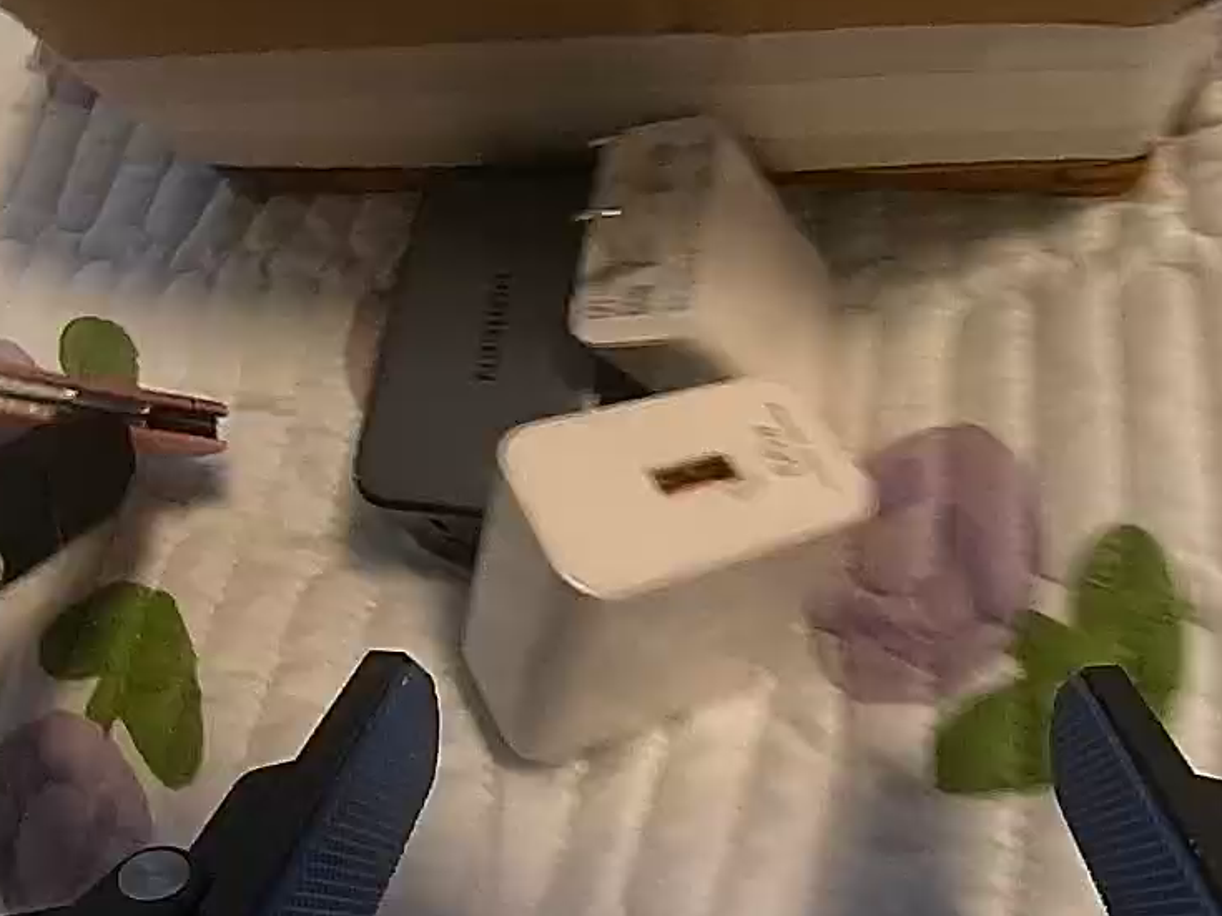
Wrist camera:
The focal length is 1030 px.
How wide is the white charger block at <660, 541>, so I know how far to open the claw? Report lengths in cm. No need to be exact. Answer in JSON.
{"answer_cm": 6}
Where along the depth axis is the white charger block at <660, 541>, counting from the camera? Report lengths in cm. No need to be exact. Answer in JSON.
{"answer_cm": 13}
